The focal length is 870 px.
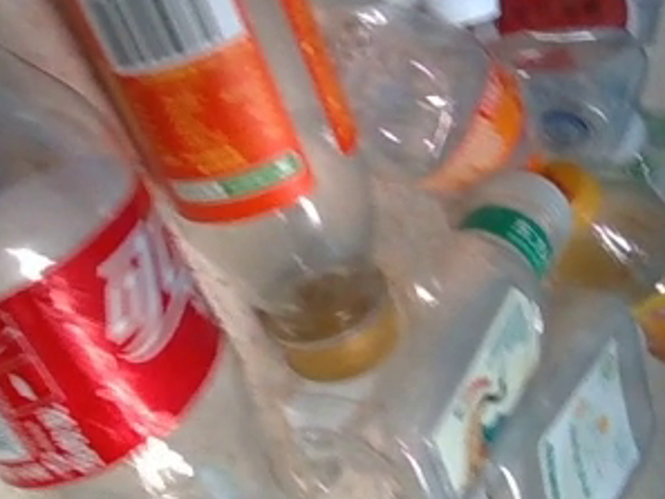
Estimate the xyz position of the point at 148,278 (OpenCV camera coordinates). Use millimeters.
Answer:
(-38, 6, 177)

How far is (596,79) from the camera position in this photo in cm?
40.6

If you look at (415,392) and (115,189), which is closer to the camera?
(115,189)

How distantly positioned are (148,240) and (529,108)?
0.899ft

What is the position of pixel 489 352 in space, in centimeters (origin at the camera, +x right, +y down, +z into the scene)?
(5.0, 3.3, 29.6)

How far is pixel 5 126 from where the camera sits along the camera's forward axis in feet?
0.547

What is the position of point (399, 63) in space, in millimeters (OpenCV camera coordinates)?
(20, -58, 271)

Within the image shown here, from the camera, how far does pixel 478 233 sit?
345mm

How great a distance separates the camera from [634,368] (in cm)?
41.6

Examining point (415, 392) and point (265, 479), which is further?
point (415, 392)

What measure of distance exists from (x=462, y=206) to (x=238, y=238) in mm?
160

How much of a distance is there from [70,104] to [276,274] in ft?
0.289

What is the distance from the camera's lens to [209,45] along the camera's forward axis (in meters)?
0.202

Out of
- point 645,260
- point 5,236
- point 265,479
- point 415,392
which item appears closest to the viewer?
point 5,236

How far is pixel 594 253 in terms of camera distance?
0.424 m

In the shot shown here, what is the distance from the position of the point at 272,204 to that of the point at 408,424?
8.3cm

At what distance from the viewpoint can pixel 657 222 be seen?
434 millimetres

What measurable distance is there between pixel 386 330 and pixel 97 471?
118mm

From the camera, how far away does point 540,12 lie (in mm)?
344

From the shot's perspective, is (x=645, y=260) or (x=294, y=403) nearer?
(x=294, y=403)

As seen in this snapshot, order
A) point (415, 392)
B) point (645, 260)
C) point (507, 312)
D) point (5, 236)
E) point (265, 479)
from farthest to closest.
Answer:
point (645, 260)
point (507, 312)
point (415, 392)
point (265, 479)
point (5, 236)

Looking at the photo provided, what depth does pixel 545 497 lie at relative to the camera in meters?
0.342

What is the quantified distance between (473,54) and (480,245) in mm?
78
